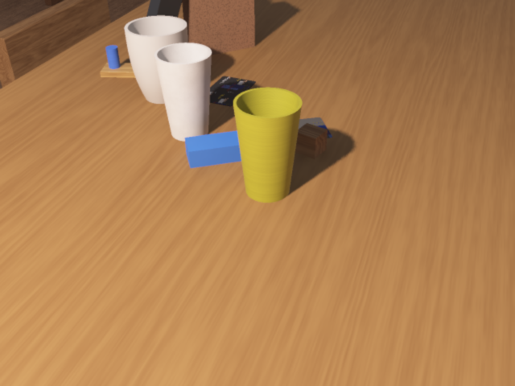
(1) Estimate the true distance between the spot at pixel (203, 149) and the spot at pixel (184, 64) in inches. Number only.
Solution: 3.7
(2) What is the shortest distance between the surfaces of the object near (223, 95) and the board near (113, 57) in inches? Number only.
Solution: 4.2
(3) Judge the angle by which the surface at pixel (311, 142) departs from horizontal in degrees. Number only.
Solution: 90
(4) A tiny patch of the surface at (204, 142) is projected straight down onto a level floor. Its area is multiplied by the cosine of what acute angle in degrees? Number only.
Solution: 0
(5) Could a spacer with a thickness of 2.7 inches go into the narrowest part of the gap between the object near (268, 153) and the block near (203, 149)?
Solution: No.
